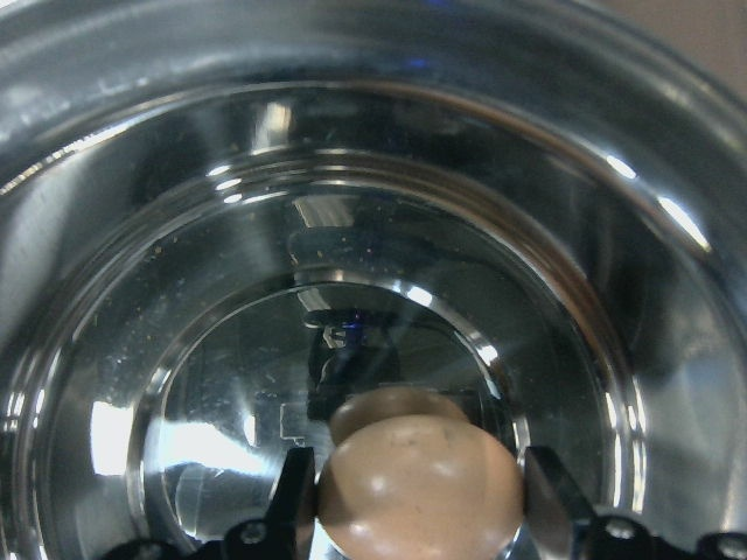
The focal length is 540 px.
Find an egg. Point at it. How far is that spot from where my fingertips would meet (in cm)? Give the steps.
Where the fingertips would meet: at (418, 475), depth: about 16.0 cm
Egg: at (418, 487), depth: about 13.2 cm
Forward = object depth - fingertip depth = 13.2 - 16.0 = -2.8 cm
Right of the fingertips: about -0.2 cm
Down from the fingertips: about -0.7 cm
Distance = sqrt(forward^2 + right^2 + down^2) = sqrt((-2.8)^2 + (-0.2)^2 + (-0.7)^2) = 2.9 cm
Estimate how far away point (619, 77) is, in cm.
10.9
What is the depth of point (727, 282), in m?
0.126
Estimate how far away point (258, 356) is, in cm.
17.9
